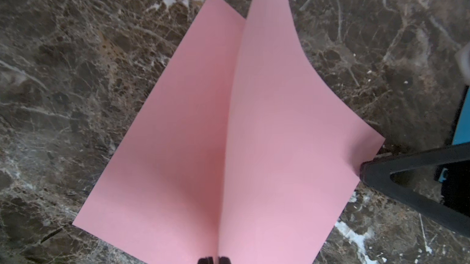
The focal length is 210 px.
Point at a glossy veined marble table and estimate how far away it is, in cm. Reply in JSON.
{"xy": [17, 95], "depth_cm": 13.6}
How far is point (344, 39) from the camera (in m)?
0.175
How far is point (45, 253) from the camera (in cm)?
14.7
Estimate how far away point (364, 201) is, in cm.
18.8
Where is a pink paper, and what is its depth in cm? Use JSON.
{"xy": [176, 158], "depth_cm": 15.7}
